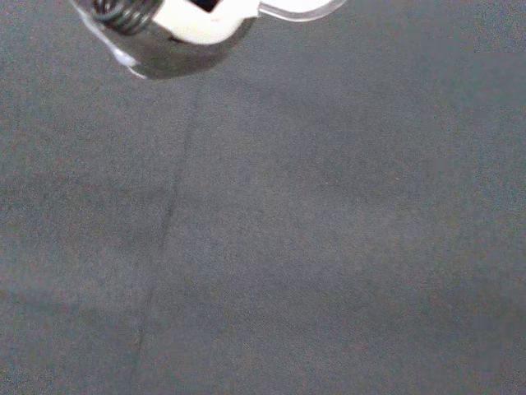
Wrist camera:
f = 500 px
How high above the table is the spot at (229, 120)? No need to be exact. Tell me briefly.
Its height is 0 cm.
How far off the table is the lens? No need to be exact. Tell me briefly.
It's 22 cm up.
